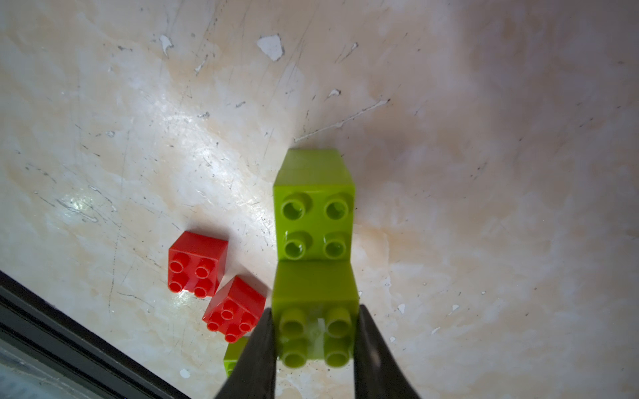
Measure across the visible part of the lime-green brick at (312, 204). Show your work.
True span ≈ 3.1 cm
Endpoints: (274, 204), (353, 204)
Apparent span = 353 − 274 = 79 px
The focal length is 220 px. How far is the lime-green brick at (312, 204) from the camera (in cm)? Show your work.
Distance = focal length × true span / apparent span = 220 × 3.1 / 79 = 8.6 cm
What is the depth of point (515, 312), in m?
0.185
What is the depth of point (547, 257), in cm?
16.4
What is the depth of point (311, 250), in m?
0.093
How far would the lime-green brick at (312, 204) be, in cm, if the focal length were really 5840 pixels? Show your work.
Distance = focal length × true span / apparent span = 5840 × 3.1 / 79 = 229.2 cm
